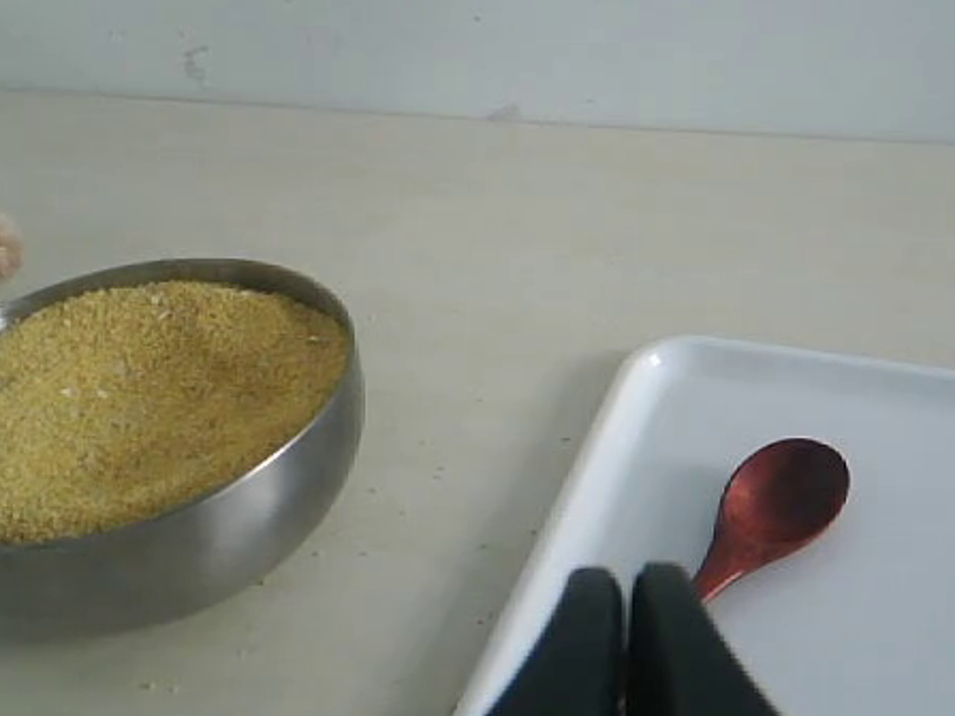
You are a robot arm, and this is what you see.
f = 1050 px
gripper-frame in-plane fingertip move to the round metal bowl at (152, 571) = 13.2 cm to the left, 8.7 cm down
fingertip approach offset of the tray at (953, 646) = 18.0 cm
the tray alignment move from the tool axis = 10.3 cm to the right, 13.1 cm down
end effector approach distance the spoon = 23.4 cm
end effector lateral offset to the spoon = 5.6 cm to the right
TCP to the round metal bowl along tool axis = 15.5 cm
